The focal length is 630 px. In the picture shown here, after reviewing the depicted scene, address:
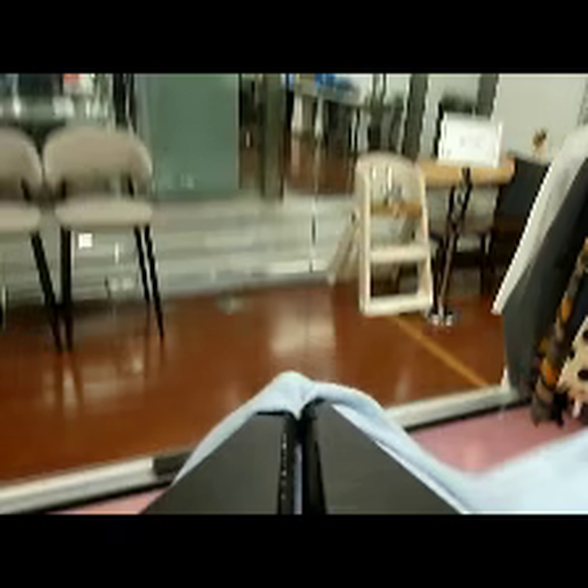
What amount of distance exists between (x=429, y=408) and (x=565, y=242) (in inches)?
17.63

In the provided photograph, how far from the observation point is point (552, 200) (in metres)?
1.21

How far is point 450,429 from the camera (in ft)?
4.40

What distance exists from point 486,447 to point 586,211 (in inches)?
19.71

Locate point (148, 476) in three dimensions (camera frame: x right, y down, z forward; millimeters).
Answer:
(-237, 323, 1181)

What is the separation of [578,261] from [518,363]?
0.862 feet

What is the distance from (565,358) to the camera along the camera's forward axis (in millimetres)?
1170

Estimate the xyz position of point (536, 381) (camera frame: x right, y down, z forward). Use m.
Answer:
(0.529, 0.157, 1.273)

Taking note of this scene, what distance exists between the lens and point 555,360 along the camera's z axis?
3.912 feet

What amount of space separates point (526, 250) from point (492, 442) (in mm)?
399

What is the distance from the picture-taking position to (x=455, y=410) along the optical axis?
1.38 meters

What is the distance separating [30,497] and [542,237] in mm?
1068

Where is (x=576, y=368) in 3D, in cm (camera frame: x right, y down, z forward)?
(54.8, 11.8, 114.6)

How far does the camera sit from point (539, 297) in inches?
48.78

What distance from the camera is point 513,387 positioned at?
1387 mm

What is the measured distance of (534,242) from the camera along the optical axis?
1.25 metres

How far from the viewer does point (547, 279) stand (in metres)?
1.22

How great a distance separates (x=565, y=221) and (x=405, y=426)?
0.52 m
